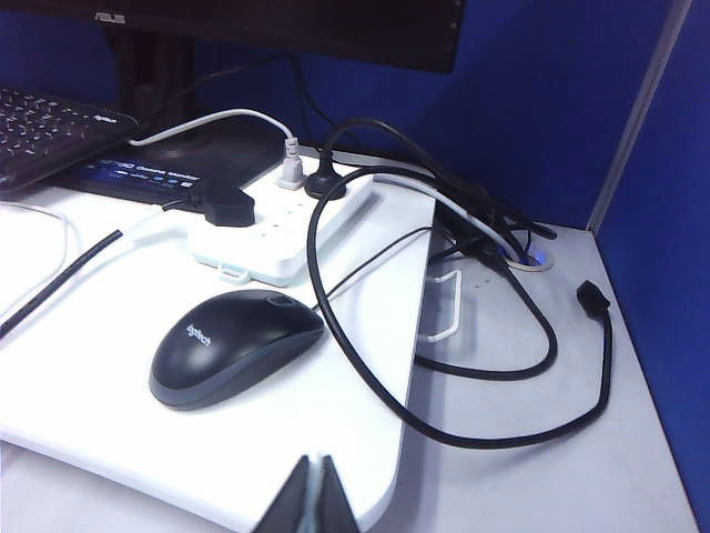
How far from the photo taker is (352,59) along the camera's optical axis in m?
0.437

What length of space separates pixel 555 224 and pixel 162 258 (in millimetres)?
482

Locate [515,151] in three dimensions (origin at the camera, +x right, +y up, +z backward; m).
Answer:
(0.185, 0.136, -0.608)

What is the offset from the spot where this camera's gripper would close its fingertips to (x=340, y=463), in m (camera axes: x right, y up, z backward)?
(-0.002, -0.066, -0.167)

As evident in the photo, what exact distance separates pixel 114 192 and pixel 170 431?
283 millimetres

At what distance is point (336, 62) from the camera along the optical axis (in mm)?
588

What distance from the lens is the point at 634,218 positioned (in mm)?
526

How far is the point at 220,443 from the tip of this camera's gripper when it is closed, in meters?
0.191

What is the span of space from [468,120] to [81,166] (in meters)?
0.418

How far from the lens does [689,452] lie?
1.143 ft

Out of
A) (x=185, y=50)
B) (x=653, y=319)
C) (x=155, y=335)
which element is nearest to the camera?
(x=155, y=335)

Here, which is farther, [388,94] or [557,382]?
[388,94]

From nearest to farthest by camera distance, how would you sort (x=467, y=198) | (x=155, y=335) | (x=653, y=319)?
(x=155, y=335) < (x=653, y=319) < (x=467, y=198)

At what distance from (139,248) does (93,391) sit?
0.481ft

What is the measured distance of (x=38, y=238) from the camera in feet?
1.329

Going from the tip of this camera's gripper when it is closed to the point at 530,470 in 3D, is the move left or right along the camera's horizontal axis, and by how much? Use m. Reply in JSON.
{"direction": "right", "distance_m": 0.123}

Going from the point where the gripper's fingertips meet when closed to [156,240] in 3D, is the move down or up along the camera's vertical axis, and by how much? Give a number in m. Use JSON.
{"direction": "up", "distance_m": 0.057}

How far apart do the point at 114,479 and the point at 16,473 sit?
0.064 m

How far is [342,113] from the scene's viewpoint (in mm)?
621

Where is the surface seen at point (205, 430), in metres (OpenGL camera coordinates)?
(-0.084, -0.089, -0.272)

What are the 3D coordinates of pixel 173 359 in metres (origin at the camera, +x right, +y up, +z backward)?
(-0.104, -0.052, -0.282)

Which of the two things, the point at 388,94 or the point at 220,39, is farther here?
the point at 388,94

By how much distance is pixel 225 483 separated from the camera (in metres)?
0.249

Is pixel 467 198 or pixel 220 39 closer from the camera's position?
pixel 220 39

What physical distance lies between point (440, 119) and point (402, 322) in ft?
1.080

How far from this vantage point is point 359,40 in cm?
42.6

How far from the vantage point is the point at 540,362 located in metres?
0.429
